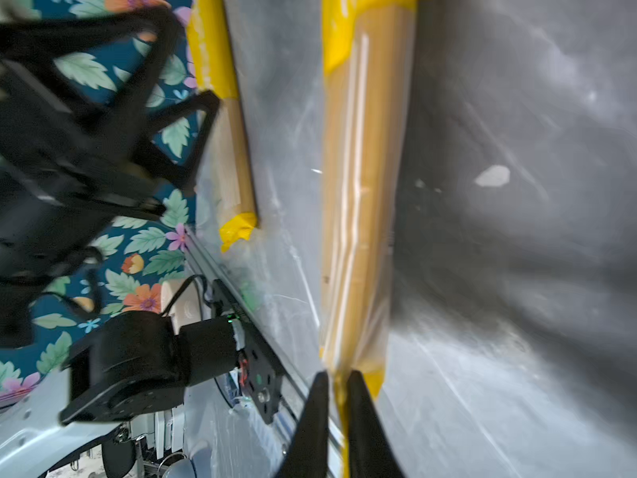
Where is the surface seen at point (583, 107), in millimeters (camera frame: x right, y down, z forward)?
(93, -43, 86)

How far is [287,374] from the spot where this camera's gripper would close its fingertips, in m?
0.193

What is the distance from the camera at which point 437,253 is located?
135mm

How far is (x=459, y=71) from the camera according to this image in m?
0.118

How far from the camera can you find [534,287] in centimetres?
10.2

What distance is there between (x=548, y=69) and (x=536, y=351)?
10.3 cm

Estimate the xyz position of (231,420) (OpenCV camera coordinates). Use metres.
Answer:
(-0.127, 0.251, 0.412)

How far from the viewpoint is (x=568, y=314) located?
0.095 meters

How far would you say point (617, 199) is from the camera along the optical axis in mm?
82

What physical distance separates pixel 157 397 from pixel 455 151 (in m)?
0.299

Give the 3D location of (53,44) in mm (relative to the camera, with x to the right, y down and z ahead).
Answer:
(-122, -84, 130)

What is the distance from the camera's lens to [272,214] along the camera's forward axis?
270 mm

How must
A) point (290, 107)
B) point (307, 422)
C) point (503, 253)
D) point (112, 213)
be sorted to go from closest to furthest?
1. point (307, 422)
2. point (503, 253)
3. point (112, 213)
4. point (290, 107)

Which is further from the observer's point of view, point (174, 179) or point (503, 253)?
point (174, 179)

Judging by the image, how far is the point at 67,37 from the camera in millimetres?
130

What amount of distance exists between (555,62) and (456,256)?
80 millimetres

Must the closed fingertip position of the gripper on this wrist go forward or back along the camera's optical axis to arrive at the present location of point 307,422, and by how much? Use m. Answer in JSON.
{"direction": "back", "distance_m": 0.028}

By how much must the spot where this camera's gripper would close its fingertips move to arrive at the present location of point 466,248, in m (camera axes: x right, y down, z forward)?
(0.065, -0.044, 0.027)

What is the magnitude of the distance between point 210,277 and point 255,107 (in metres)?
0.282

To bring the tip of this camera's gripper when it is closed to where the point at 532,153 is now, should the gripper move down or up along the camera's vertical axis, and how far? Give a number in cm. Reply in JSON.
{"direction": "up", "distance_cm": 7.9}

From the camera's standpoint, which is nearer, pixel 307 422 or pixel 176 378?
pixel 307 422

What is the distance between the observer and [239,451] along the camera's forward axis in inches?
15.54

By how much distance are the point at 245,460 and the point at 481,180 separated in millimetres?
441

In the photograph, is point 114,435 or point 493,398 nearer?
point 493,398

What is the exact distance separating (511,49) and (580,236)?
0.243 feet

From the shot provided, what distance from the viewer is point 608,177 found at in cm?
8.3

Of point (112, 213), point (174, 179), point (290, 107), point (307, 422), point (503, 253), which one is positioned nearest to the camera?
point (307, 422)
